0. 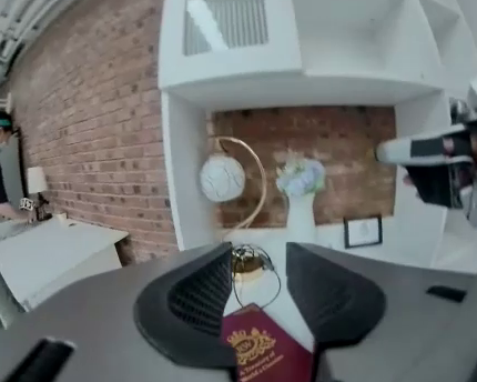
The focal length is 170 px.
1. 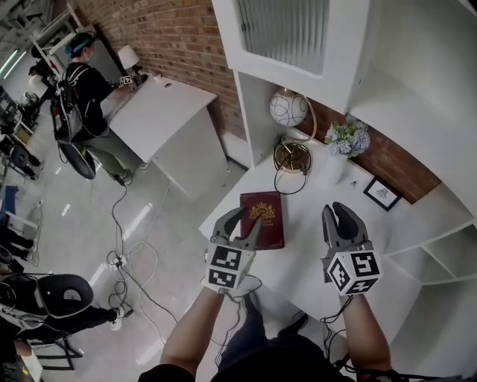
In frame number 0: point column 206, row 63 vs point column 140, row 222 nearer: point column 206, row 63
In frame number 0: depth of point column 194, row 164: 461 mm
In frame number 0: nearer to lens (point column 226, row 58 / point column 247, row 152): point column 226, row 58
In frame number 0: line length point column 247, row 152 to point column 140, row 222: 642 mm
